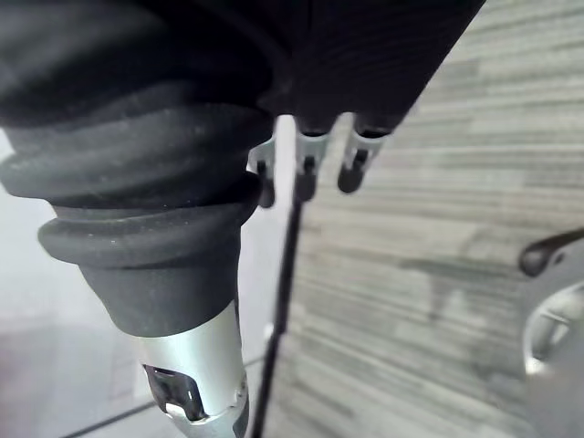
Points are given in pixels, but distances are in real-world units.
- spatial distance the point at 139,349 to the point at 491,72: 76 centimeters.
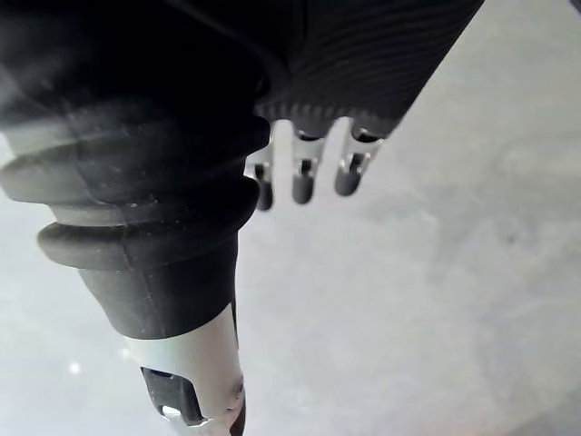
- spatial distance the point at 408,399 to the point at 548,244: 32 centimeters.
